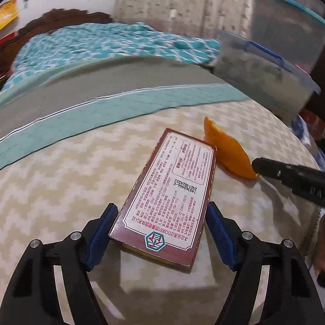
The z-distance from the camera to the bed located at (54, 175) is 5.2 in.
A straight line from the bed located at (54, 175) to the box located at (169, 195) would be 4.8 in long.
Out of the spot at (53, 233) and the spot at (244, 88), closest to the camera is the spot at (53, 233).
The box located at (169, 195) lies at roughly 4.3 in from the camera.
